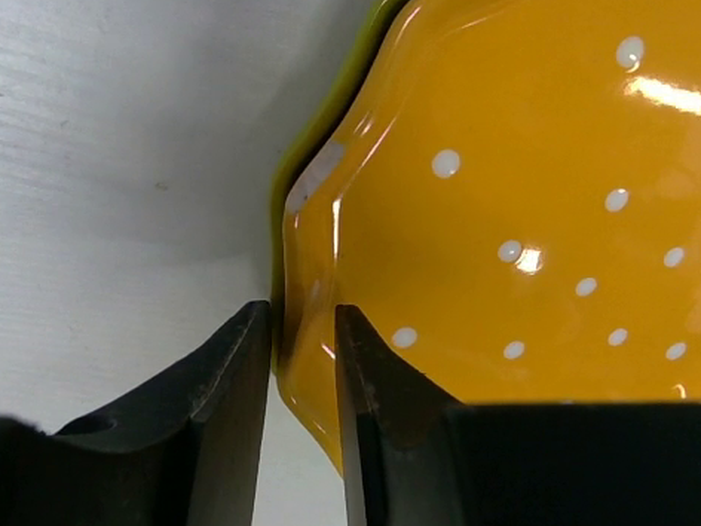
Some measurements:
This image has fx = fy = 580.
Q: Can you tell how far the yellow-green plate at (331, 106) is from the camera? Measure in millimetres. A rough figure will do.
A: 147mm
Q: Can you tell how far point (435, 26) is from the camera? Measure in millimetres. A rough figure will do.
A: 126mm
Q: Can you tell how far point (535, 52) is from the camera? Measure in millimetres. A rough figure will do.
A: 133mm
